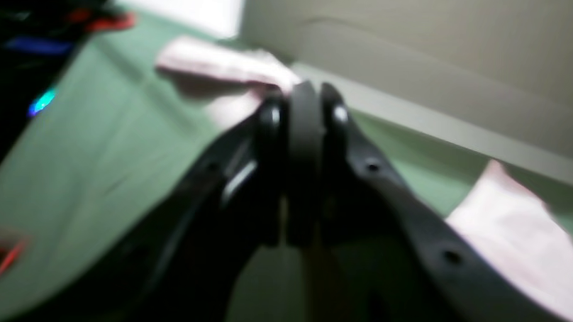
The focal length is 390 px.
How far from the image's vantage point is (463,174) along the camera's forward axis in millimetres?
617

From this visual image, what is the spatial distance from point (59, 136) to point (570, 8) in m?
0.68

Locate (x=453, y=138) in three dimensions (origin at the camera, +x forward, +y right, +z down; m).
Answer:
(0.660, 0.289, -0.040)

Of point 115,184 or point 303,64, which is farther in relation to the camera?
point 303,64

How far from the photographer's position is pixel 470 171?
0.63 meters

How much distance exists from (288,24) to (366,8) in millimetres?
121

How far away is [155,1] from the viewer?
2.191 feet

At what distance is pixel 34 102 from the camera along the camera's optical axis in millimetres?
520

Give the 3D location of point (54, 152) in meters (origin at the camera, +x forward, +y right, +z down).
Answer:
(0.474, -0.282, -0.011)

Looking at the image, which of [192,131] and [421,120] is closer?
[192,131]

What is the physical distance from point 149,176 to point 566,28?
0.59 meters

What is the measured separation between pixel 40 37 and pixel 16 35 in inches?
1.34

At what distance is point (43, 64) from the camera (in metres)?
0.56

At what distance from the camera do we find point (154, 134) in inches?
20.48

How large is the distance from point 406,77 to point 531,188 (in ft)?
0.96

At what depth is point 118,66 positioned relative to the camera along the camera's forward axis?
22.51 inches

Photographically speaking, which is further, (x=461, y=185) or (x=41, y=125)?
(x=461, y=185)

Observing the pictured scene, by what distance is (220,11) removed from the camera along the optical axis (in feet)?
2.26

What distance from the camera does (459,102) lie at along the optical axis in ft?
2.12

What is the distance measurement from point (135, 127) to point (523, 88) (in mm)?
593

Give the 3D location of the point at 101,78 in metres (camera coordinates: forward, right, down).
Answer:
(0.553, -0.268, -0.120)
